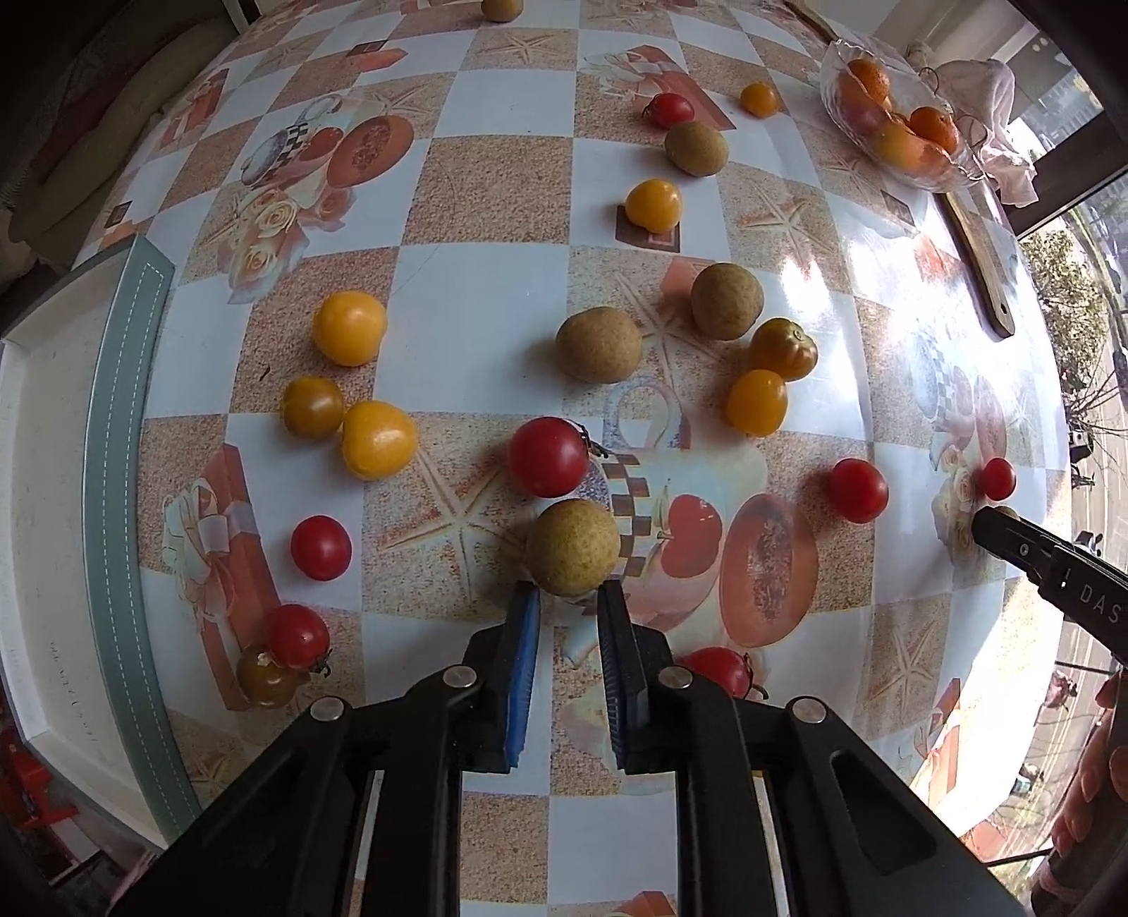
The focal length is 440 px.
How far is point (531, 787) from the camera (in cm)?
12.6
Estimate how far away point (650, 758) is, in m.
0.067
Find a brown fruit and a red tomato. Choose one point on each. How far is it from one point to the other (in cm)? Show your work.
Brown fruit: at (573, 543), depth: about 11.4 cm
Red tomato: at (548, 457), depth: about 11.8 cm
Gap across the image: about 2.4 cm
Depth gap = 11.8 - 11.4 = 0.4 cm
Straight-line distance = sqrt(gap across the image^2 + depth gap^2) = sqrt(2.4^2 + 0.4^2) = 2.4 cm
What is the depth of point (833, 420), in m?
0.145
